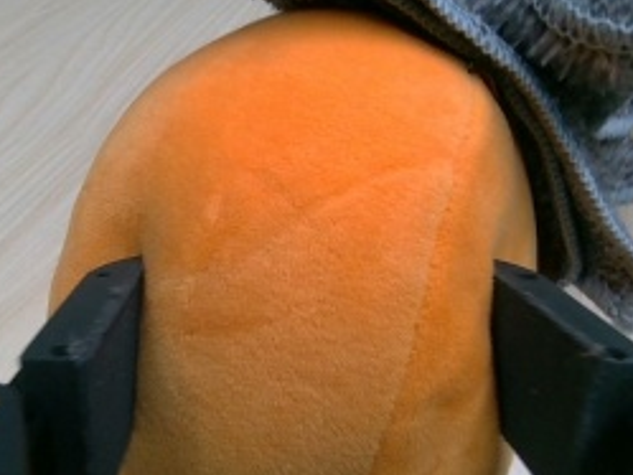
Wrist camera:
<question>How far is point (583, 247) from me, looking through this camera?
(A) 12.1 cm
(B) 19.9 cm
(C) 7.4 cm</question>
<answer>A</answer>
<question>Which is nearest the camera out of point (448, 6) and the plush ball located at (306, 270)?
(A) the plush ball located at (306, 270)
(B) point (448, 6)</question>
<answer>A</answer>
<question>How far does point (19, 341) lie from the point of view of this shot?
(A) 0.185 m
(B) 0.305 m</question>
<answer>A</answer>
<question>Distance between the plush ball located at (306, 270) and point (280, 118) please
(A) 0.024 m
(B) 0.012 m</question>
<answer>A</answer>
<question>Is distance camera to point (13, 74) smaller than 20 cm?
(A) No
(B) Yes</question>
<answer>A</answer>
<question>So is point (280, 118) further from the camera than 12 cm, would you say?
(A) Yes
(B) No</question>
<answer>B</answer>
